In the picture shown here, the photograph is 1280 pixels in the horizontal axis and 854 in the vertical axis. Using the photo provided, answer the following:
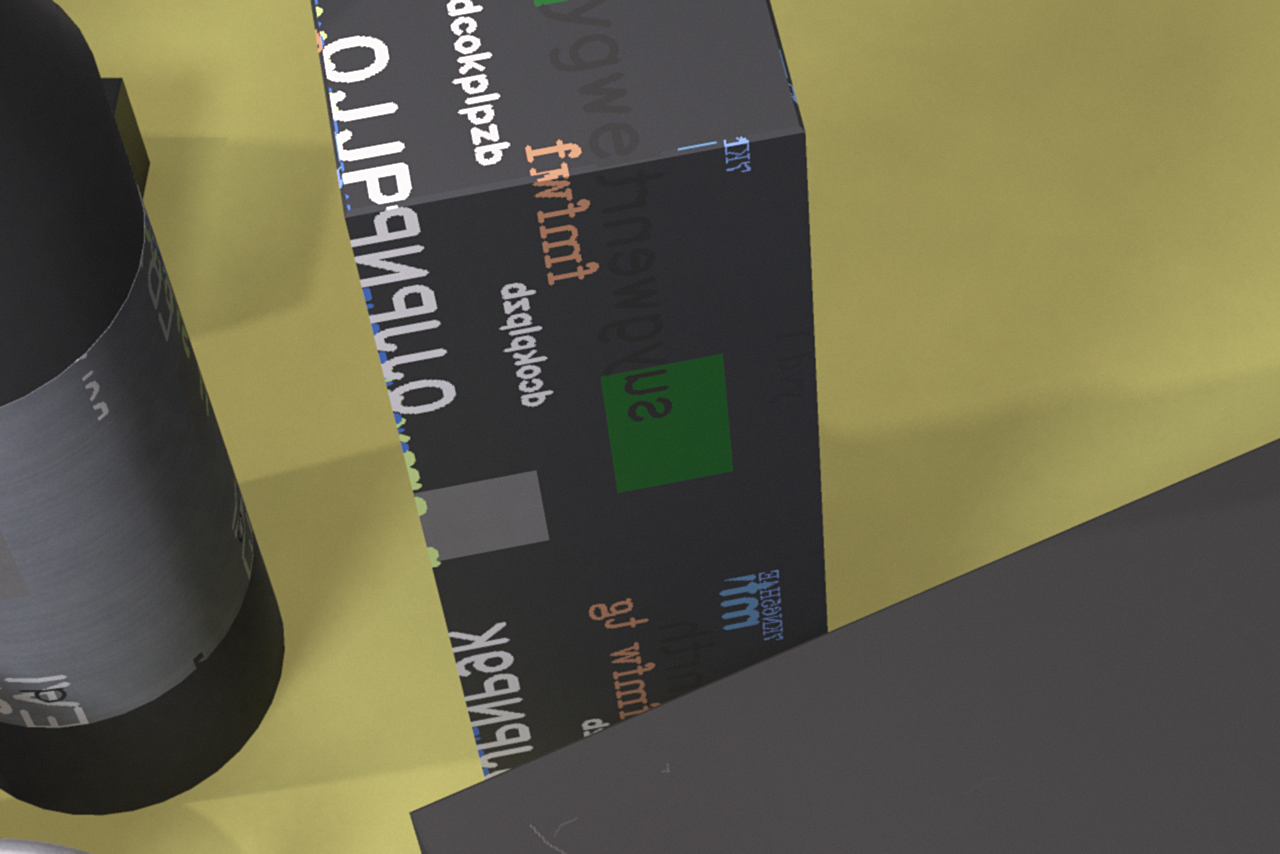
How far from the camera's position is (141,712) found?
63.0 cm

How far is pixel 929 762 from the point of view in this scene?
568 millimetres

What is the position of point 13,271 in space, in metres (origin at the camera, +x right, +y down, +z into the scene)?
(-0.104, -0.026, 0.513)

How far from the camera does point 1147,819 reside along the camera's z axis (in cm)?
55.9

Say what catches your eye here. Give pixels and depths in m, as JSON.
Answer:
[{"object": "box", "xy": [589, 339], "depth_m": 0.523}]

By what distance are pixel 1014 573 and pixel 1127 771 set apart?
4.6 centimetres

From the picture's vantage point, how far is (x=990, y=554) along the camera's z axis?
68.0 cm

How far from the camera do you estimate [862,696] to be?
57.7 centimetres

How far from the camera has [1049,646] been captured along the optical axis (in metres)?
0.580

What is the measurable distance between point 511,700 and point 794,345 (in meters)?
0.121

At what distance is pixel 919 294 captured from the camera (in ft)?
2.363

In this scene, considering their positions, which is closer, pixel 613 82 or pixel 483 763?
pixel 613 82

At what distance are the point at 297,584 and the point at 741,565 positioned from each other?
137mm

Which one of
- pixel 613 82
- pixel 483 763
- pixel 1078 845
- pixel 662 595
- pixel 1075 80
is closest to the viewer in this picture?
pixel 613 82

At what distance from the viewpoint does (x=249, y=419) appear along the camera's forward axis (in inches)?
28.12

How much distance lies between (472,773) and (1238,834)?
6.96 inches

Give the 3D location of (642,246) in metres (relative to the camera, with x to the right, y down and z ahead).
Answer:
(0.000, -0.030, 0.504)

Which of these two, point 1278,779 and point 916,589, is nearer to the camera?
point 1278,779
